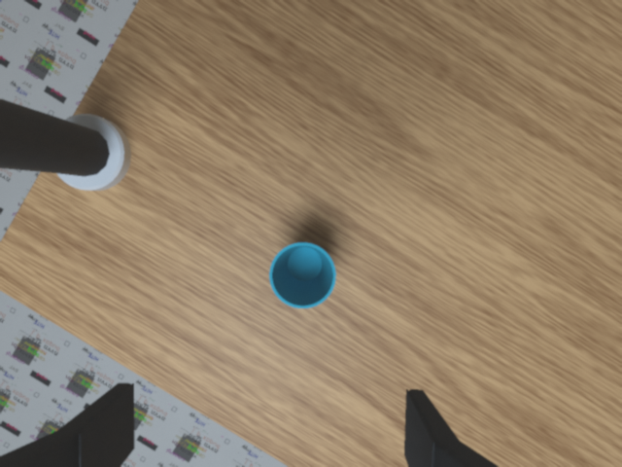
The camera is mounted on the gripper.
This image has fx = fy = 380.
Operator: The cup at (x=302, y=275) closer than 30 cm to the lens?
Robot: no
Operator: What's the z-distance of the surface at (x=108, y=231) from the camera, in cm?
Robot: 47.6 cm.
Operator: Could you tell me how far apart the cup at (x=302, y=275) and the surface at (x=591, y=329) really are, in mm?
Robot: roughly 369 mm
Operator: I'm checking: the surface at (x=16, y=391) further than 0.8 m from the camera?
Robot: yes
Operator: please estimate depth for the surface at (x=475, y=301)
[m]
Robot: The depth is 0.478 m.
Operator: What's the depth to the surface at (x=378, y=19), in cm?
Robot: Looks like 45.5 cm.
